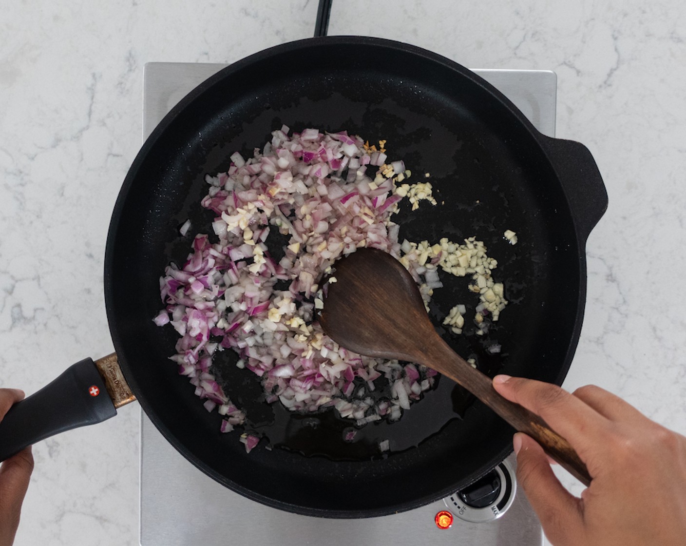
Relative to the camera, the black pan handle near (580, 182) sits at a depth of 45.4 cm.
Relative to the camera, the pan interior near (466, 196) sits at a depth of 49.8 cm.
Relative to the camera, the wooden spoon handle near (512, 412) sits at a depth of 40.0 cm.
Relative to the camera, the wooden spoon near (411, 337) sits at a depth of 45.0 cm.
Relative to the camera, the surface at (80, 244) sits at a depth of 53.0 cm.
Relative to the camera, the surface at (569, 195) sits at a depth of 45.3 cm.
